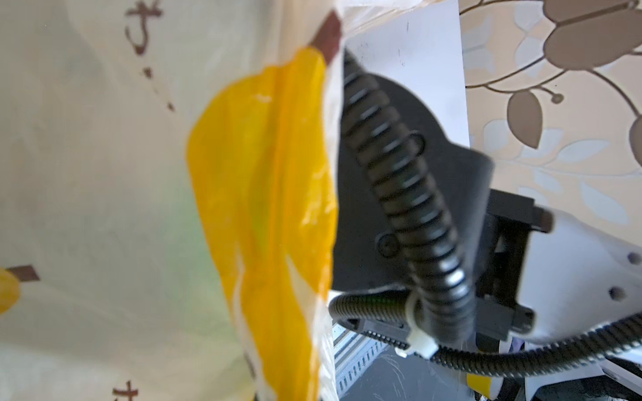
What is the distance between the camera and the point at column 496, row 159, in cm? The camera is 69.3cm from the point at column 496, row 159.
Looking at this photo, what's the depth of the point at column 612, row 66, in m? Looks like 0.521m.
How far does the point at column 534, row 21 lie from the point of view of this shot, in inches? That's 22.1in.
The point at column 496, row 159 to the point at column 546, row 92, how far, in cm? 15.0cm
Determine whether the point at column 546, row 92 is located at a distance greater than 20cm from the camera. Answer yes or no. yes
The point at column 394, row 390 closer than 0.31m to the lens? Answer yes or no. no
